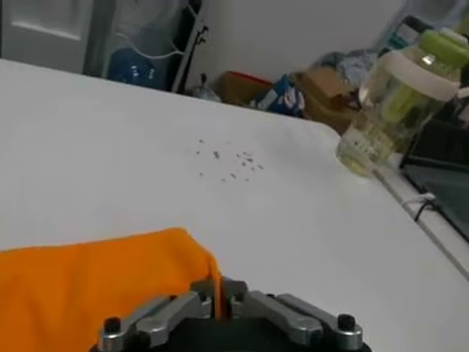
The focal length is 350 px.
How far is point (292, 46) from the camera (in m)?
2.063
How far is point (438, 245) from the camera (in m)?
0.554
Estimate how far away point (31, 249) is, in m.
0.268
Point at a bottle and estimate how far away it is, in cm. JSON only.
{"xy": [411, 83], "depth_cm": 51.0}
